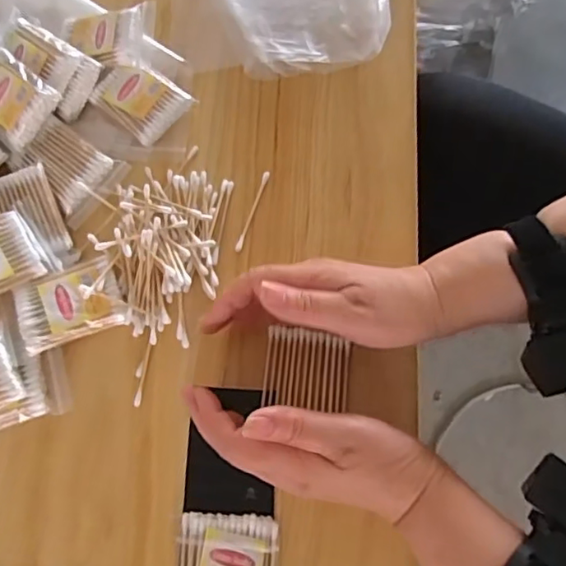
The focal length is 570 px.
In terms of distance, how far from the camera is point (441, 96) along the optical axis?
1.692 ft

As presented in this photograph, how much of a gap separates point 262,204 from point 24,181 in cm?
18.9

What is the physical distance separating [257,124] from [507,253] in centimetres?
22.8

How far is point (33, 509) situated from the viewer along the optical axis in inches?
15.89

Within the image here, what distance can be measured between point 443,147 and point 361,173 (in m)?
0.094

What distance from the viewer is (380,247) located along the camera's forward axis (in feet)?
1.489

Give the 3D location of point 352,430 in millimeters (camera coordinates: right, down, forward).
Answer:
(38, 80, 340)

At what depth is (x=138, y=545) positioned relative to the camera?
402mm

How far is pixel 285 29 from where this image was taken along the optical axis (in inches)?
19.44

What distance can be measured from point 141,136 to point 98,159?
0.041 metres

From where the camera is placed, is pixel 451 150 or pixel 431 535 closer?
pixel 431 535

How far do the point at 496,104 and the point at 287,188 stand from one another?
0.689 feet

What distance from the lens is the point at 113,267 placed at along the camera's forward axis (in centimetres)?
43.4

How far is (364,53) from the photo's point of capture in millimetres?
484

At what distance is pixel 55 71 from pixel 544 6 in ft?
2.368

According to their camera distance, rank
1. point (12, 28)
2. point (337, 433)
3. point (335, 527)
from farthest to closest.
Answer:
1. point (12, 28)
2. point (335, 527)
3. point (337, 433)

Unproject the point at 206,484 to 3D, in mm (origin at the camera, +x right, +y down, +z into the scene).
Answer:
(-53, 133, 409)

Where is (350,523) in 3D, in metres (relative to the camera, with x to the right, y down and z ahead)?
(0.042, 0.151, 0.395)

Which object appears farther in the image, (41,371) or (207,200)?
(207,200)

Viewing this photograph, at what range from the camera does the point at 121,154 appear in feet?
1.544

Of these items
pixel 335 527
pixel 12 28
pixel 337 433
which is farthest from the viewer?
pixel 12 28

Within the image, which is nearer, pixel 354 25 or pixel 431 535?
pixel 431 535

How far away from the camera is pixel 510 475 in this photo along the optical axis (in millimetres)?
886
